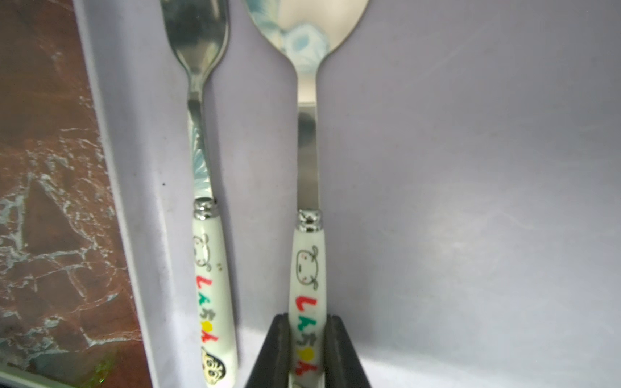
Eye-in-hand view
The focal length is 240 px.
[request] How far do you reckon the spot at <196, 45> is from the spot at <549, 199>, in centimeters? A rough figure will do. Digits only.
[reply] 12
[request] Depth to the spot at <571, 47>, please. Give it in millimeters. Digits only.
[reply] 62
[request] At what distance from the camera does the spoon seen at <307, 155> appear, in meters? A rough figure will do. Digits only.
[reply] 0.08
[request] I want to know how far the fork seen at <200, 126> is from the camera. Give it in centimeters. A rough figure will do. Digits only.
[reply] 9
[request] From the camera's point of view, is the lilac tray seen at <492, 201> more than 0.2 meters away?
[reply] No
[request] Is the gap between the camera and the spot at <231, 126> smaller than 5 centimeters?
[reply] No
